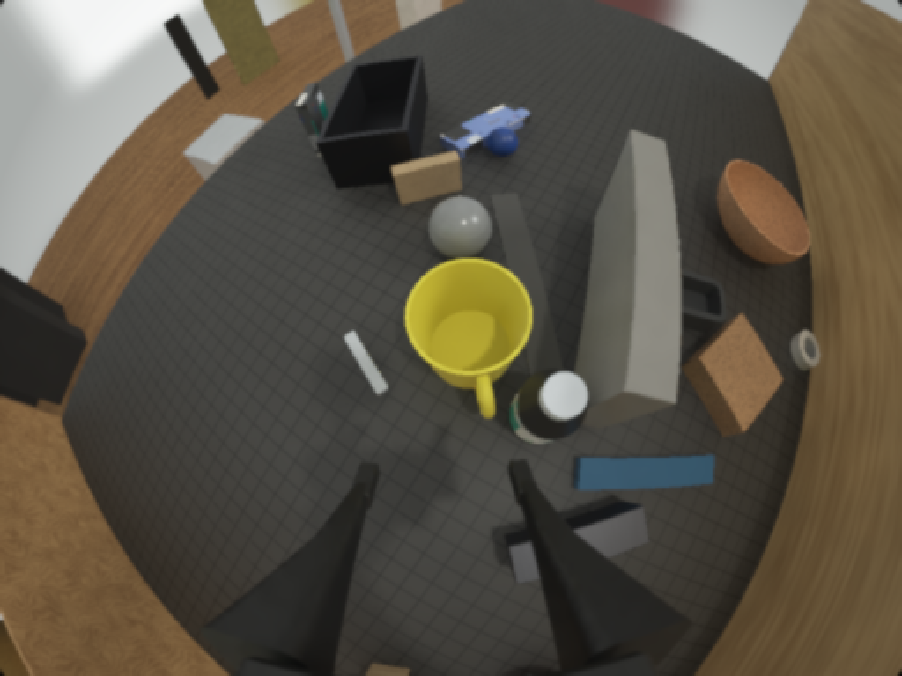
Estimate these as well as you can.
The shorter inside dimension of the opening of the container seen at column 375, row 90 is 4.0 inches.
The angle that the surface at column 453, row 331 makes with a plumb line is 90 deg.
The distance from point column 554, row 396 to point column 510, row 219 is 10.1 inches.
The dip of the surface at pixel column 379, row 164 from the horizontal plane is 90 deg.
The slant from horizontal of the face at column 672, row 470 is 0 deg.
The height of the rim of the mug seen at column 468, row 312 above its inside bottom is 3.3 inches.
